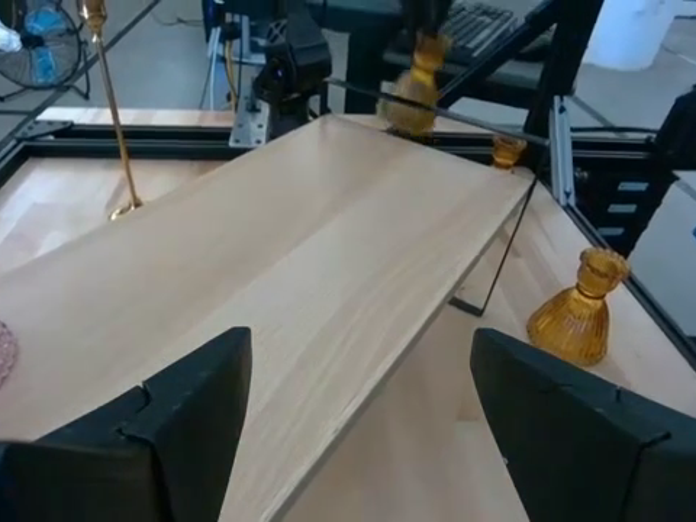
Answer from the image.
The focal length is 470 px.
I need to know which of point 224,239 and point 70,138 is farther from the camera.

Point 70,138

How much more distant than point 386,29 is point 15,38?

1.966m

whats closer to the camera point 574,35 or point 197,369

Point 197,369

Depth of point 619,363 from the viewer?

0.426m

I want to know how far point 619,363 is from point 15,38.

3.712m

What's the distance between point 197,369 and point 386,29?

0.932m

